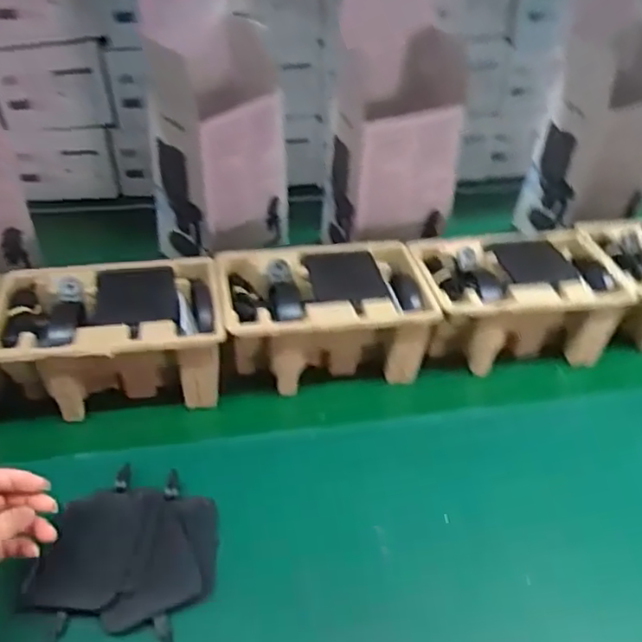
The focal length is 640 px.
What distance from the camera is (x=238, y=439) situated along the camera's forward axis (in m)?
0.658

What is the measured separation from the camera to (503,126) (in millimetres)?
1063

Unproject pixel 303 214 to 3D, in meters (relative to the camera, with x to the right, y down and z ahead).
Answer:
(-0.031, -0.184, 1.104)

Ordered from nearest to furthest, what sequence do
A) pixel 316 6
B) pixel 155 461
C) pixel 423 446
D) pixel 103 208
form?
pixel 155 461 → pixel 423 446 → pixel 316 6 → pixel 103 208

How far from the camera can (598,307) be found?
2.260 ft

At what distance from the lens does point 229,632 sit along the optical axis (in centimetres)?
75.0

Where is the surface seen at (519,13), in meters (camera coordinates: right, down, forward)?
(0.293, -0.454, 0.943)

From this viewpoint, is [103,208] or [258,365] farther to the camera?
[103,208]

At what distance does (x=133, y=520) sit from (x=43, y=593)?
8.8cm

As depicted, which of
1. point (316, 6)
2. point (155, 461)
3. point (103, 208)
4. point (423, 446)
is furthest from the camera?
point (103, 208)

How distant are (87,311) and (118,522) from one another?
0.747ft

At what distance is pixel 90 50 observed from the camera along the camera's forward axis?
903 millimetres

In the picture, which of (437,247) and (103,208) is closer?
(437,247)

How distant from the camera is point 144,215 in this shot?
1018 mm

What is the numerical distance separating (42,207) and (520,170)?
787 millimetres

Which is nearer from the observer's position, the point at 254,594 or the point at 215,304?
the point at 215,304

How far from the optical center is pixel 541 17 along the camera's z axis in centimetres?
94.5

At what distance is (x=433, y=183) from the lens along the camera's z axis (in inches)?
32.19

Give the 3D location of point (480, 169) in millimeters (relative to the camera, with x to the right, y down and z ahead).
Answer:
(278, -265, 1116)

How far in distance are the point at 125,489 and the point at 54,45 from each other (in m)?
0.654

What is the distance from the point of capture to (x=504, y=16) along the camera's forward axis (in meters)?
0.954

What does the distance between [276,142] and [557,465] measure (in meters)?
0.504

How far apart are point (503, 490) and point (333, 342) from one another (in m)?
0.257
